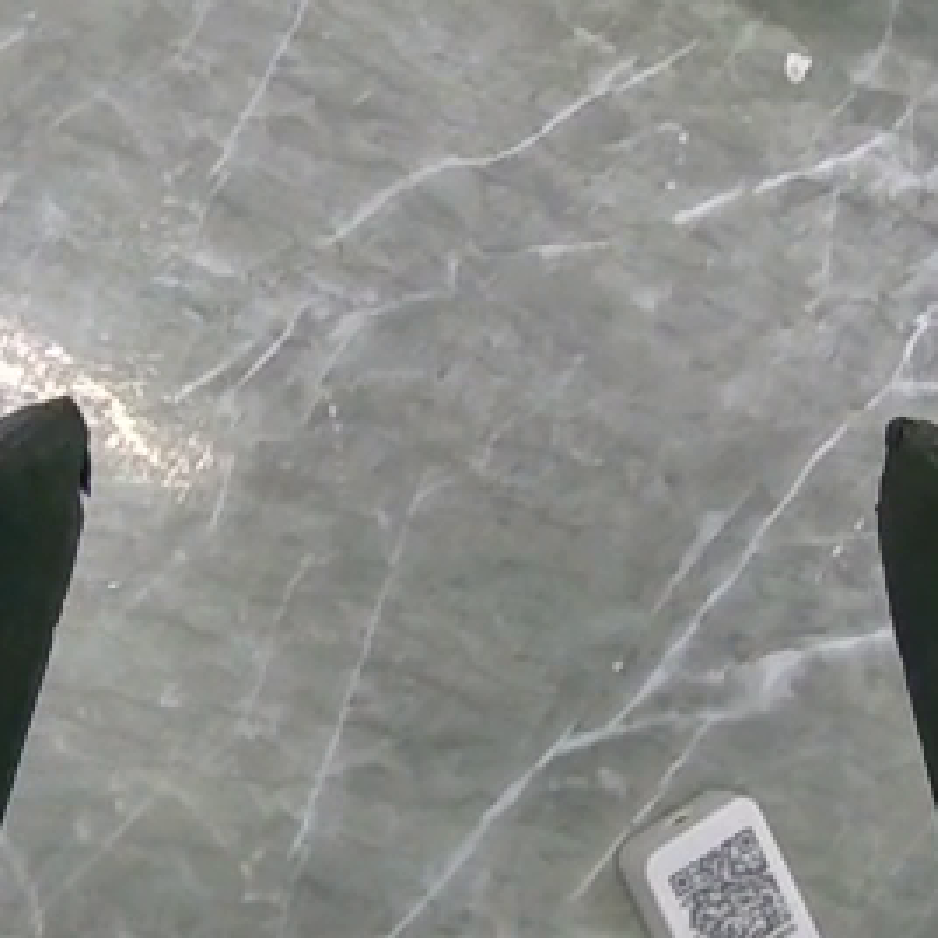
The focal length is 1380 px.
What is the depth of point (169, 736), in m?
0.324
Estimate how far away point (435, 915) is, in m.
0.334
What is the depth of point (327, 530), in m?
0.347
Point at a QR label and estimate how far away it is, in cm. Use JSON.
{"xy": [733, 890], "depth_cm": 33.8}
